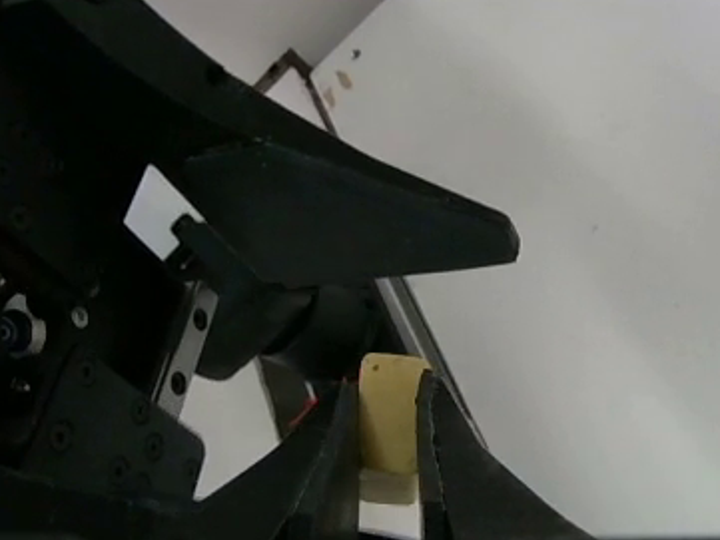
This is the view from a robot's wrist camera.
**camera to point (198, 106) distance pls
(in centimetres) Roughly is fine.**
Approximately 18 cm.

**Point (551, 266) or point (38, 359), farther from camera?**
Point (551, 266).

**Depth estimate for point (393, 68), please. (in centimetres) Roughly is fine.**
Approximately 62 cm.

**depth from camera for point (639, 56)
(in centimetres) Roughly is fine.**
Approximately 46 cm.

**From the camera, how far is point (469, 42), in centimetres? Roughly is fine.**
Approximately 57 cm.

**How far back from the lens is point (495, 421), in centimetres? Roughly is fine.**
Approximately 42 cm.

